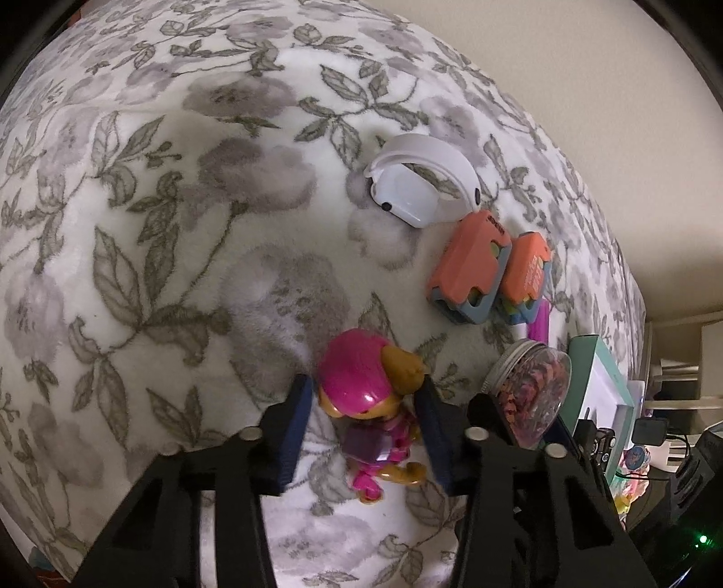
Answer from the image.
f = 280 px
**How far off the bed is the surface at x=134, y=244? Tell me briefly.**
Its height is 0 mm.

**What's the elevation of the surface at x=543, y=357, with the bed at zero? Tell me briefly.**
Its height is 42 mm.

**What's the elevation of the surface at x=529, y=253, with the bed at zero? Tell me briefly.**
It's 20 mm up.

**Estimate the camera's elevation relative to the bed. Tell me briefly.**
The camera is at 129 mm.

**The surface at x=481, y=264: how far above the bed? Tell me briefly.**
It's 19 mm up.

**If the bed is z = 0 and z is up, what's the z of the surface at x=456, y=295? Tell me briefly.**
Its height is 18 mm.

